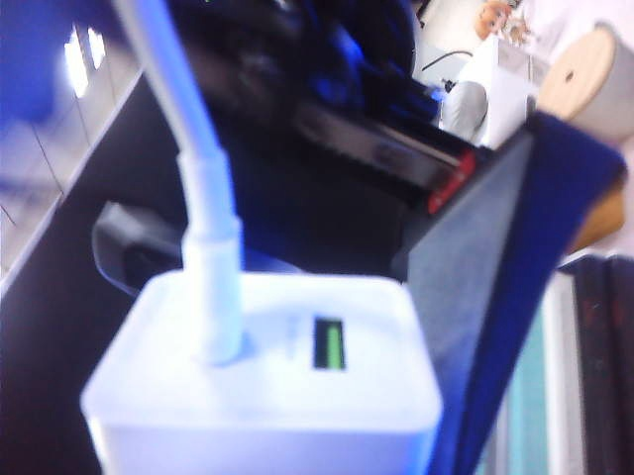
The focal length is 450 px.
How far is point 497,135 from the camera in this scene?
1.709ft

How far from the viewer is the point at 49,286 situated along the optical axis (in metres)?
0.29

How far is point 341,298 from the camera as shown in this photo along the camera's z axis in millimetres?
75

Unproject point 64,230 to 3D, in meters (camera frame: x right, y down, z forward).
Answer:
(-0.181, -0.006, 0.314)

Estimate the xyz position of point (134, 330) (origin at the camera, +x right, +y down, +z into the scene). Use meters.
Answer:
(-0.029, 0.014, 0.068)

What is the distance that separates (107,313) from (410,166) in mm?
257

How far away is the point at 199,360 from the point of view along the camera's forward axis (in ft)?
0.21

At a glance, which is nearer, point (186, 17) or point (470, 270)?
point (470, 270)

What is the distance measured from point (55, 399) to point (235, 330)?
28.2 centimetres

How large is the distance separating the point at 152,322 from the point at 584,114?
488 millimetres

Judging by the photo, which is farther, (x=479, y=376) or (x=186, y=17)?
(x=186, y=17)

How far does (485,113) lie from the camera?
0.54 m

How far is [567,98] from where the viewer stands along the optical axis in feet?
1.54

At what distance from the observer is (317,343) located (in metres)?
0.07

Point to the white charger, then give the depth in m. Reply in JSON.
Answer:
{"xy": [266, 381], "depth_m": 0.061}

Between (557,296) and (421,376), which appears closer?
(421,376)

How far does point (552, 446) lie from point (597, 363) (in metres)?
0.08

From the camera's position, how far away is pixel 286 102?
0.12 meters
